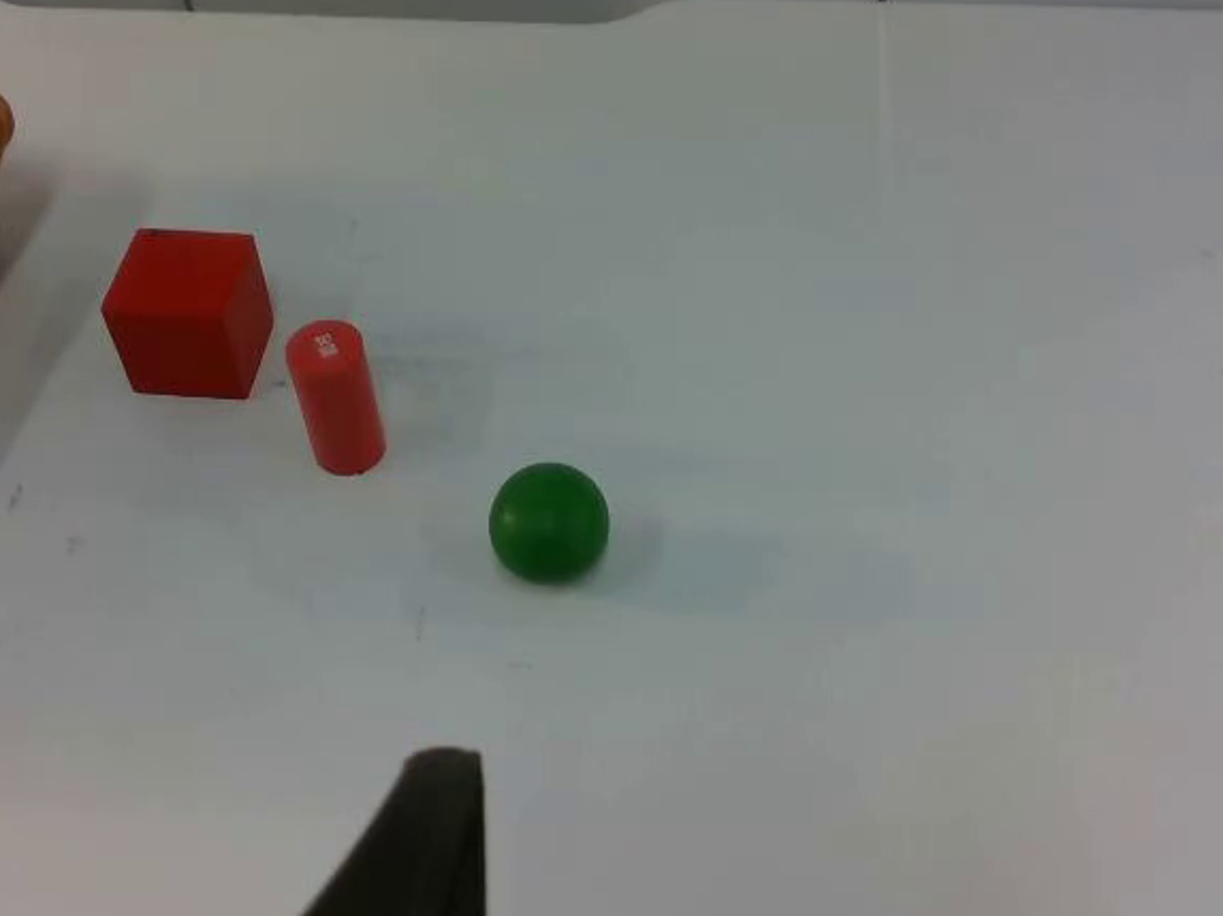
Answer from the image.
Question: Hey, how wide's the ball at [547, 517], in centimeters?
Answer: About 4.1 cm, judging by the image.

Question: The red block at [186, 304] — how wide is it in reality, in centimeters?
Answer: Somewhere near 7.0 cm.

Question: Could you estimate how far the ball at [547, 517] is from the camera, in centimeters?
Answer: About 44.4 cm.

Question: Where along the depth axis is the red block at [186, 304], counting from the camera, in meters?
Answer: That's 0.499 m.

